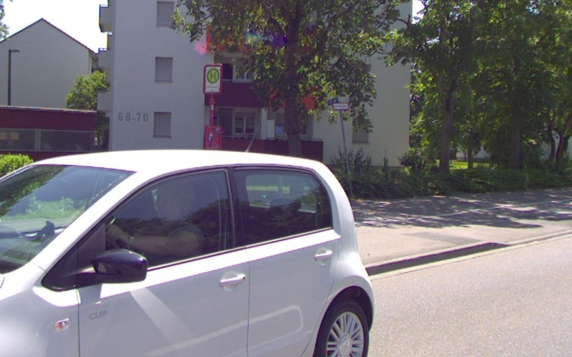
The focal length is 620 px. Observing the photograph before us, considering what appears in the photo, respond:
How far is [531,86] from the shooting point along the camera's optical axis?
2522cm

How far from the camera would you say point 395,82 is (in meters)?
32.5

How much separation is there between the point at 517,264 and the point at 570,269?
619 mm

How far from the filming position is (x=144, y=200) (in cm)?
296

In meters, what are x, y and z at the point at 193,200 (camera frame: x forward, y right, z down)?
(3.65, -0.55, 0.13)

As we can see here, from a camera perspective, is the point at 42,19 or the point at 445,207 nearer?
the point at 445,207

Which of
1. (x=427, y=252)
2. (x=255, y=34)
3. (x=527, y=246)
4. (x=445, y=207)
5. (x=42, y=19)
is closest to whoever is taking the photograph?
(x=427, y=252)

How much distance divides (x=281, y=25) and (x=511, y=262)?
13.4m

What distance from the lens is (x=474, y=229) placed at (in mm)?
12397

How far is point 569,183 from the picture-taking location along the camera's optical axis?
29.2 meters

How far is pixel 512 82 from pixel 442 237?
55.0 feet

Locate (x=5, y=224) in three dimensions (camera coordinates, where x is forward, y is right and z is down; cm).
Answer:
(362, -173, 28)

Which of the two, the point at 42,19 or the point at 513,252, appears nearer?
the point at 513,252

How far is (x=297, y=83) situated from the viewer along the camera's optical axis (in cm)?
1958

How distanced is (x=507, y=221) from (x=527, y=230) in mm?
1126

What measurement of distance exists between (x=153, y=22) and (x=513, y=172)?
16.9 meters

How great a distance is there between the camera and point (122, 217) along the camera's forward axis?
4360 millimetres

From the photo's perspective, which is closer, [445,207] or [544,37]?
[445,207]

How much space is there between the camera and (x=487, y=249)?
10.8 metres

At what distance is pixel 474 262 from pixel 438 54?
590 inches

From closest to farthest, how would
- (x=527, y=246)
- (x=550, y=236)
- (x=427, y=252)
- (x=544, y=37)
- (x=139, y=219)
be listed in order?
(x=139, y=219), (x=427, y=252), (x=527, y=246), (x=550, y=236), (x=544, y=37)

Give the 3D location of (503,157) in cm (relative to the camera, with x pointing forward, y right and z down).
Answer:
(3030, 947, -94)

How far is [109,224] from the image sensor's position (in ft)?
14.2
